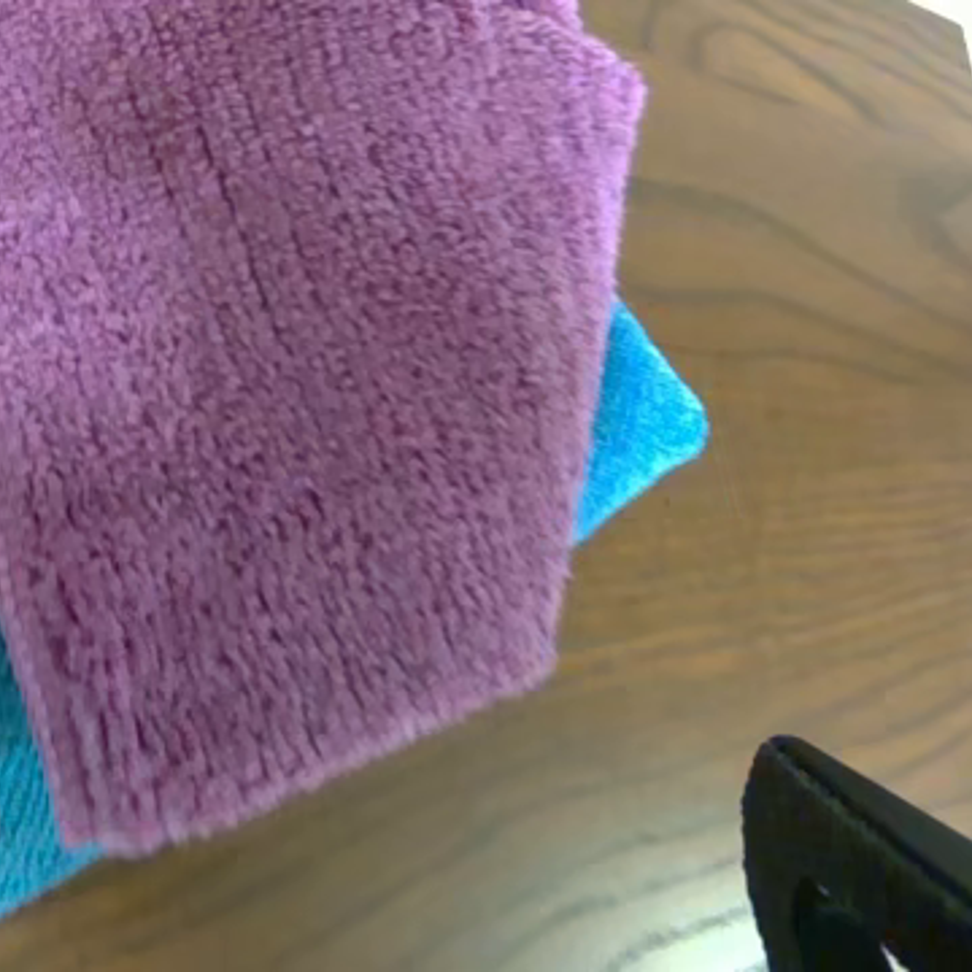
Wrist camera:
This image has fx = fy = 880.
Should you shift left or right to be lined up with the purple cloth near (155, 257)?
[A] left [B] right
A
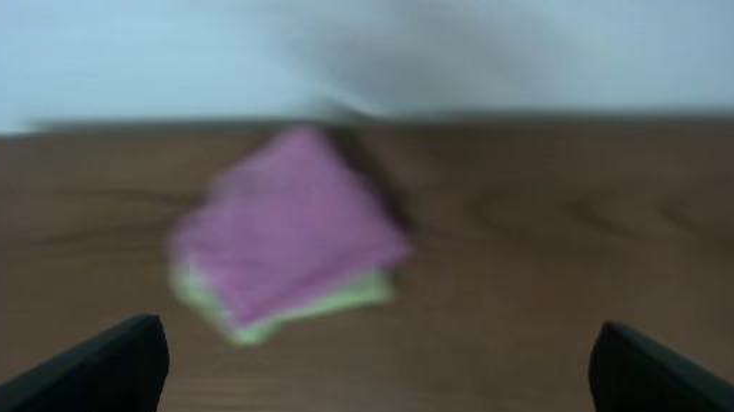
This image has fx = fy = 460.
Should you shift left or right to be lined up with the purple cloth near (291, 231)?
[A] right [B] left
B
